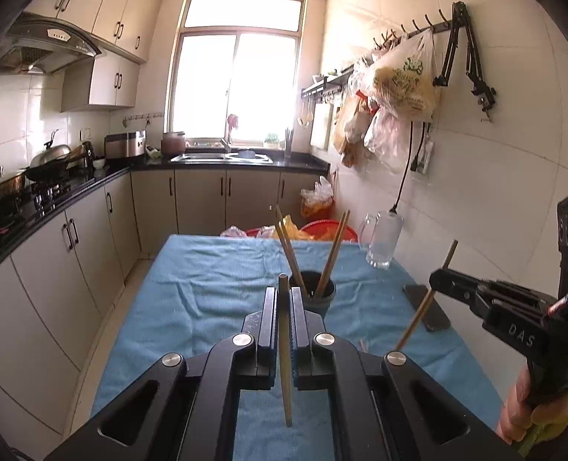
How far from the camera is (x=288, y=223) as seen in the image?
40.49 inches

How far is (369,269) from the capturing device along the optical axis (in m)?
0.614

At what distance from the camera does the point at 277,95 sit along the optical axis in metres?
1.849

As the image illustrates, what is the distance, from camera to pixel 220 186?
1508 millimetres

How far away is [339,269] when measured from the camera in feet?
1.965

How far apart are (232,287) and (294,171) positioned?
1.204 m

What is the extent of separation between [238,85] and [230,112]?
10.47 inches

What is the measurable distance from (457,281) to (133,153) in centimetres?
176.7

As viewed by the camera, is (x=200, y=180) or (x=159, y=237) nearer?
(x=200, y=180)

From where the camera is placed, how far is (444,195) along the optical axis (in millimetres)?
587

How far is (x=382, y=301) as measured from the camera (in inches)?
19.28

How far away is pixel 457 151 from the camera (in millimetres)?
517

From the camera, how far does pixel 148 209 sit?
1483mm

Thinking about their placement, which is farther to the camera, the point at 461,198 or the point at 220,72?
the point at 220,72

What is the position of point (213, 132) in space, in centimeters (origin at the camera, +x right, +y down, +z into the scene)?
(-65.7, -91.0, 192.8)

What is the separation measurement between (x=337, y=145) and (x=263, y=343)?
1250mm

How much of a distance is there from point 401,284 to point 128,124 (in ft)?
7.695

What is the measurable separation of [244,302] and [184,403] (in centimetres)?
40.4

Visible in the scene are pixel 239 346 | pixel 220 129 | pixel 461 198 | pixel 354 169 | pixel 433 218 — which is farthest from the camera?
pixel 220 129

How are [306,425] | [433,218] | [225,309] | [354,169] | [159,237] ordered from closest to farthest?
1. [306,425]
2. [225,309]
3. [433,218]
4. [354,169]
5. [159,237]

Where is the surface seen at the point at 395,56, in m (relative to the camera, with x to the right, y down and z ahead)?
(0.352, -0.556, 0.507)

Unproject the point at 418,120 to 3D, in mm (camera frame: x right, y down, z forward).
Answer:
(490, -403, 664)

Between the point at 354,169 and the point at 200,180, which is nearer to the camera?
the point at 354,169
